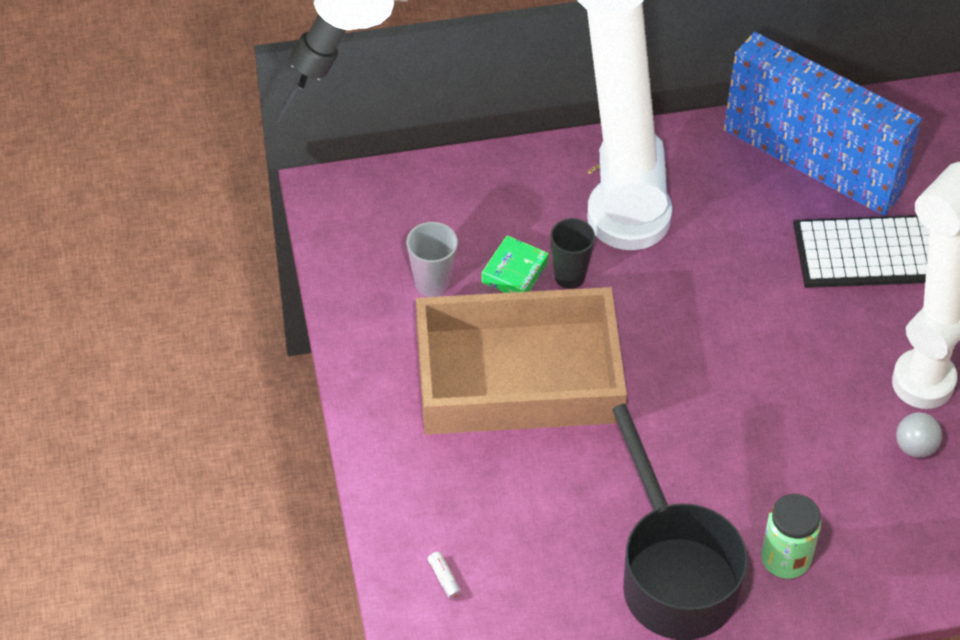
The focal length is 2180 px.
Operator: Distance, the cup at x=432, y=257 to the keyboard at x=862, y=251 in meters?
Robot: ~0.68 m
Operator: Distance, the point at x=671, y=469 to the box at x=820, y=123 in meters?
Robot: ~0.64 m
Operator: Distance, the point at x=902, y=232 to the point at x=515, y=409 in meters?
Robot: ~0.72 m
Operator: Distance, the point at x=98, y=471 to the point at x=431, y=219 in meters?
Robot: ~0.93 m
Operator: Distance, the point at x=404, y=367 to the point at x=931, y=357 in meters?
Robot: ~0.79 m
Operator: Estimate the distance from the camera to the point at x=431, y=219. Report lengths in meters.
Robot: Maybe 3.52 m.
